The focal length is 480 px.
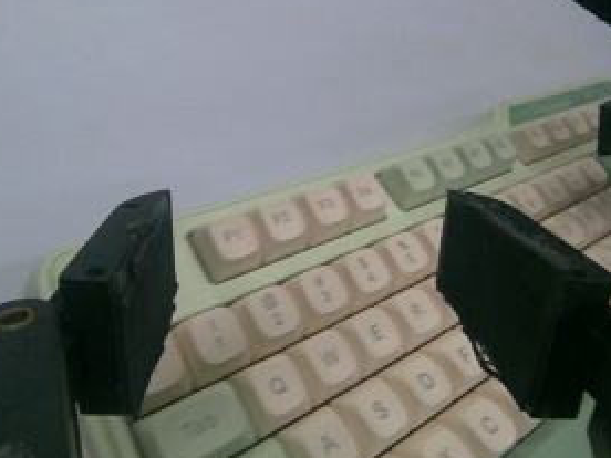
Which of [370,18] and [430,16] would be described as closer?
[370,18]

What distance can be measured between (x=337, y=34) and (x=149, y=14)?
0.125 metres

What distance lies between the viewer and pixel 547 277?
0.076 meters

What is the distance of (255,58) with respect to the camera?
0.280 meters

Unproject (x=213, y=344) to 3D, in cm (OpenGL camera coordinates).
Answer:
(-2.5, -3.0, -12.6)

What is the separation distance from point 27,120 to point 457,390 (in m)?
0.199

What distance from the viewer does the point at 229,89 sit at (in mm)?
253

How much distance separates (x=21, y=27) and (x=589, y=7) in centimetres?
57.1

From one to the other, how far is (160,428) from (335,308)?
6.0 centimetres

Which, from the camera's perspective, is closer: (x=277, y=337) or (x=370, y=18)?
(x=277, y=337)

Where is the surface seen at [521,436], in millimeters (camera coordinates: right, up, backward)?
(61, -60, -145)

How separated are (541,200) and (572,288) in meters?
0.155

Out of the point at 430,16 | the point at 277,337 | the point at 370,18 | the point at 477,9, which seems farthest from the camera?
the point at 477,9

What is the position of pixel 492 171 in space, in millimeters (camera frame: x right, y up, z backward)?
(81, 26, -219)

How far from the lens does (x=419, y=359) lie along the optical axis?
14.9 cm

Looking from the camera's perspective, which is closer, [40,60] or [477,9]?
[40,60]

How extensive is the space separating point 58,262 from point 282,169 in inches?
4.96

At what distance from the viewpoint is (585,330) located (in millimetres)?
75

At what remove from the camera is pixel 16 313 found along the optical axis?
0.068 meters

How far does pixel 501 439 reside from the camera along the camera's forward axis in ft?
0.462

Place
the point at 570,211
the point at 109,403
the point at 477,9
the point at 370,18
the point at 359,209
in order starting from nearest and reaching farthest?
the point at 109,403
the point at 359,209
the point at 570,211
the point at 370,18
the point at 477,9

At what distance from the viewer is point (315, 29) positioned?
0.321 meters

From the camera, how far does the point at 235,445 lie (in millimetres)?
117
